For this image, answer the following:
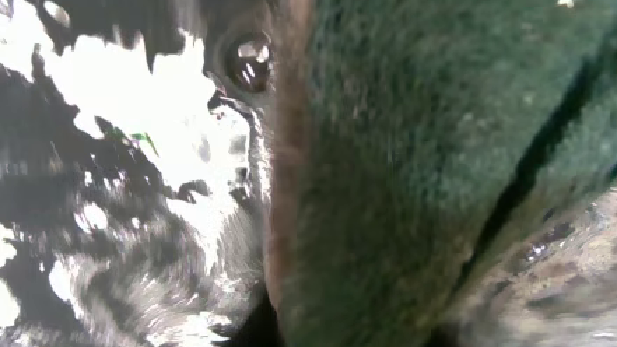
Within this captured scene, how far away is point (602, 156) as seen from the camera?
7.0 cm

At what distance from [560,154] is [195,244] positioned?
67 mm

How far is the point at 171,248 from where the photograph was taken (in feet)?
0.301

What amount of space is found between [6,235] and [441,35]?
0.091 m

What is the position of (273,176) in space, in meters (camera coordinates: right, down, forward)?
(-0.006, 0.001, 0.079)

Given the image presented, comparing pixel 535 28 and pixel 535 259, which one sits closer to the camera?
pixel 535 28

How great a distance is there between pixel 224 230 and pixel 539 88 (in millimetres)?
60

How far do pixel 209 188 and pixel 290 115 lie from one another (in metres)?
0.021

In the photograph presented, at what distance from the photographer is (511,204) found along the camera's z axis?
73 millimetres

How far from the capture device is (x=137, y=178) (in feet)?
0.280

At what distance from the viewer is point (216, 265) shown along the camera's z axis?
9.3 cm

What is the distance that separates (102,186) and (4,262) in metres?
0.031

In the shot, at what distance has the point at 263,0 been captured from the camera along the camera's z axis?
6.6cm

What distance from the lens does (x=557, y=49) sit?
2.53 inches

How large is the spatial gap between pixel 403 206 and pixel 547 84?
0.095ft

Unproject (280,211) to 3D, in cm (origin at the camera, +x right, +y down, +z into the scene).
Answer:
(-0.5, 0.7, 8.0)

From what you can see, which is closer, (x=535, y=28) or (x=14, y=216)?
(x=535, y=28)

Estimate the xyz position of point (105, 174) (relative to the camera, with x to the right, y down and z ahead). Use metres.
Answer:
(-0.037, 0.000, 0.086)

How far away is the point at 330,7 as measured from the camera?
0.066 m

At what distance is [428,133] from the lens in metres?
0.069

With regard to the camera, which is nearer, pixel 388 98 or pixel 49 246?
pixel 388 98
